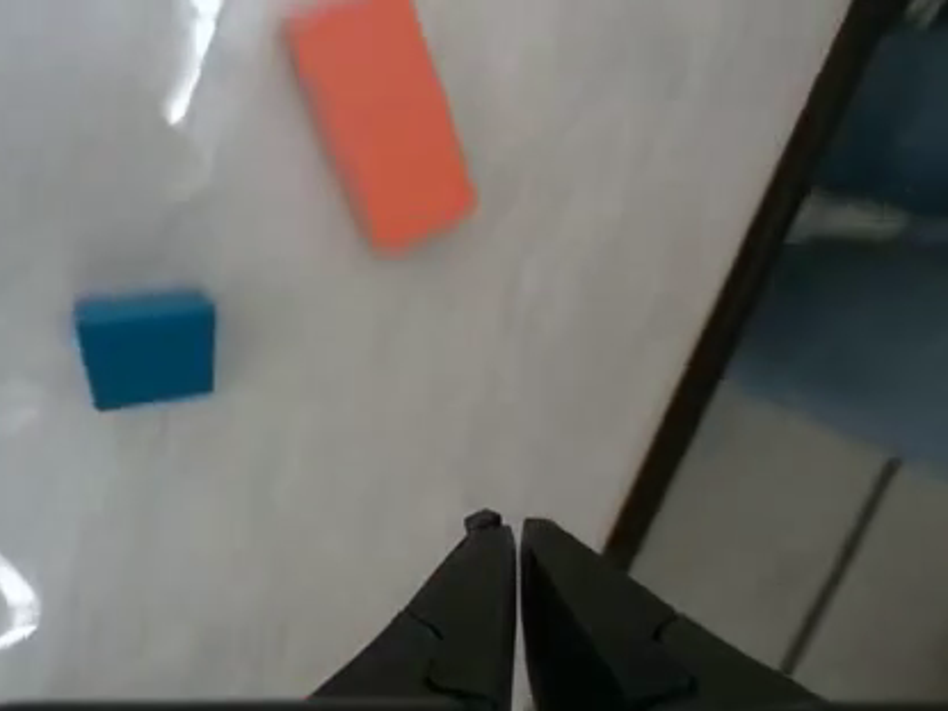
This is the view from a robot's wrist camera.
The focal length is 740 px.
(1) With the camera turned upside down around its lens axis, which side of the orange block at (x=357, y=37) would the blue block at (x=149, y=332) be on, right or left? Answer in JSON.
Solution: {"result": "right"}
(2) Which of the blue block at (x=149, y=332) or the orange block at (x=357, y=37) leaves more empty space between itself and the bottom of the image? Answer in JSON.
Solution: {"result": "the orange block"}
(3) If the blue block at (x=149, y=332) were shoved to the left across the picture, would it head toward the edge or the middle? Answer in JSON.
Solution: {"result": "the edge"}
